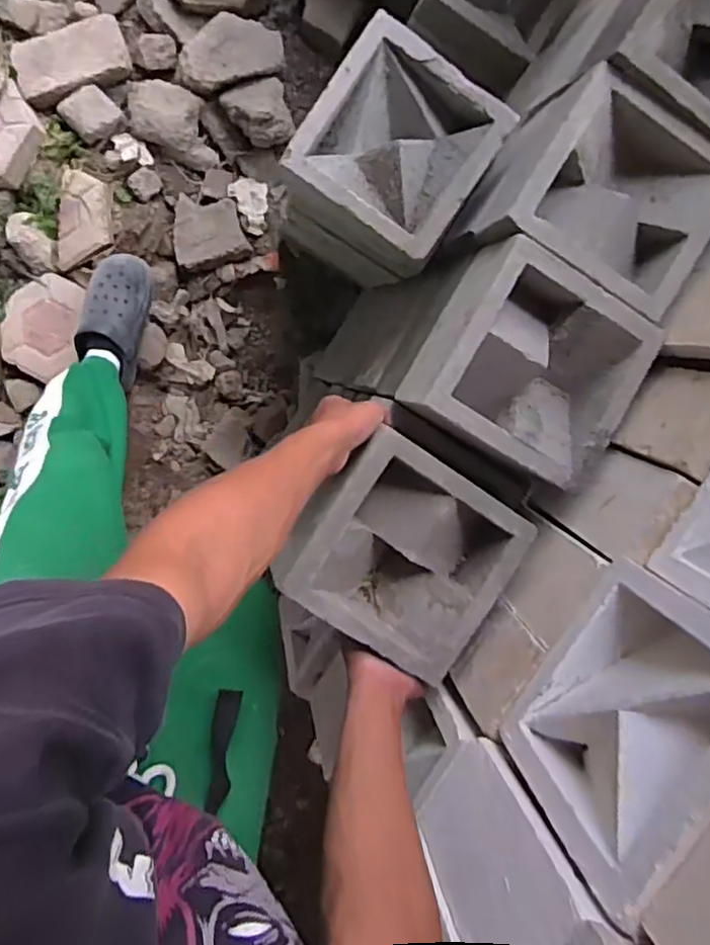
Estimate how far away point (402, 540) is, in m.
0.643
